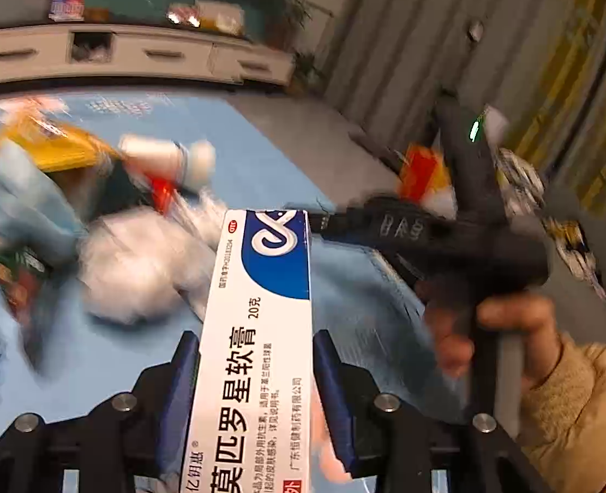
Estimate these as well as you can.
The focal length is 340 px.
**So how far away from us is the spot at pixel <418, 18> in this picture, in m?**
Somewhere near 1.872 meters.

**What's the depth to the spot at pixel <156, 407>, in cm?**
The spot at pixel <156, 407> sits about 7.2 centimeters away.

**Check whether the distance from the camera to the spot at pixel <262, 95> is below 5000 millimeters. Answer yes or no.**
Yes

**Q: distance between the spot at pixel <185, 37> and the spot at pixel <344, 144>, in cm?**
Around 112.4 centimeters, point to point.

